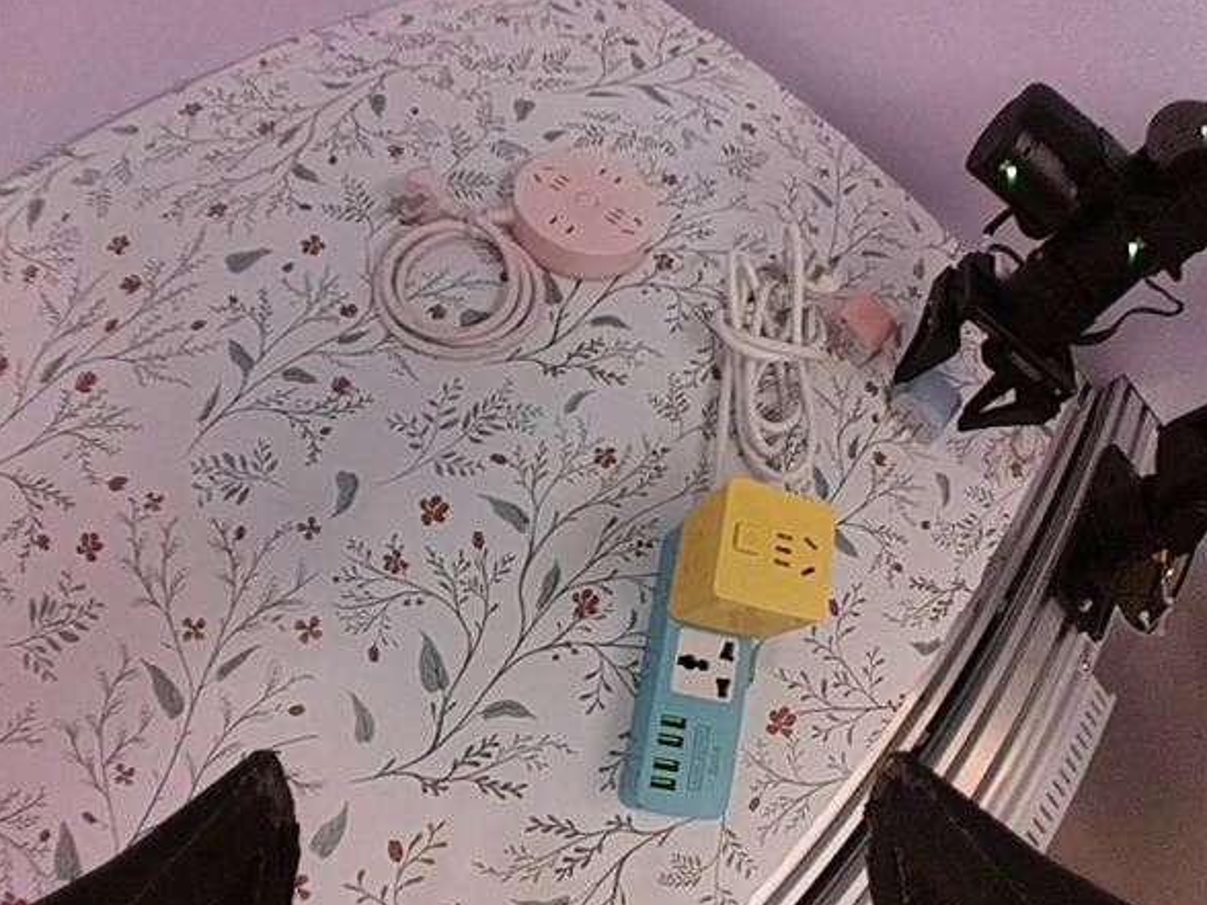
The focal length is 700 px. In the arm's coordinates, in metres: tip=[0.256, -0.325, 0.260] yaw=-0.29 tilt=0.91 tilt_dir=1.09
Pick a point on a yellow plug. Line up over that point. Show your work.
Yellow plug: at (752, 577)
Where the gripper would land: (458, 772)
Gap right in the picture ≈ 0.118 m
Gap up in the picture ≈ 0.085 m
Picture right, in the arm's axes = (cos(yaw), sin(yaw)) = (cos(-0.29), sin(-0.29)) = (0.958, -0.286)
Picture up, in the arm's axes = (-sin(yaw), cos(yaw)) = (0.286, 0.958)
Move = gap right × picture right + gap up × picture up = 0.118 × (0.958, -0.286) + 0.085 × (0.286, 0.958) = (0.137, 0.048) m
Target = tip + move = (0.256, -0.325) + (0.137, 0.048) = (0.393, -0.277) m
Distance to move = √(0.137² + 0.048²) = 0.145 m
Lined up before moving (within 0.02 m)? 0.145 ≥ 0.02, so no
